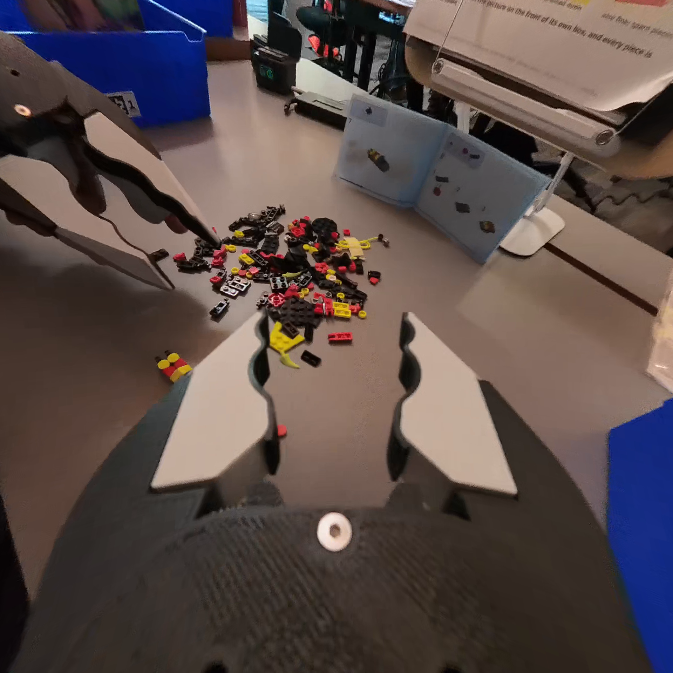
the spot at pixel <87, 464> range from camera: 181 millimetres
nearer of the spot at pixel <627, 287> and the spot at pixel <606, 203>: the spot at pixel <627, 287>
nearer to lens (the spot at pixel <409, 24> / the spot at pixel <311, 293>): the spot at pixel <311, 293>
